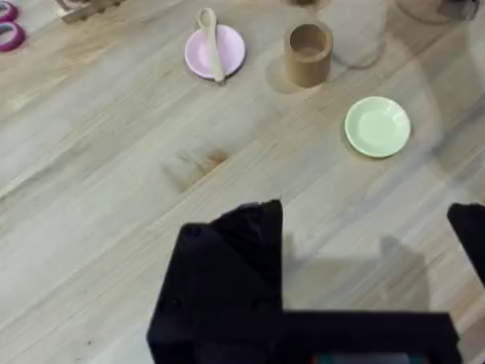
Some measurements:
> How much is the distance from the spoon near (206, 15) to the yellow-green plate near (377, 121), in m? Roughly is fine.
0.27 m.
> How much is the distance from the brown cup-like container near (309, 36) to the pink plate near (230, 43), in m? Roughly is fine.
0.11 m.
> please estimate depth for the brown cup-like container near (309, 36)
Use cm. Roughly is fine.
45 cm.
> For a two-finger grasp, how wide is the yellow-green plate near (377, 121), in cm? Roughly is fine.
8 cm.
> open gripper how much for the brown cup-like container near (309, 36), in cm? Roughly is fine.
5 cm.
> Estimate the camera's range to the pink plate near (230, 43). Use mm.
488 mm.
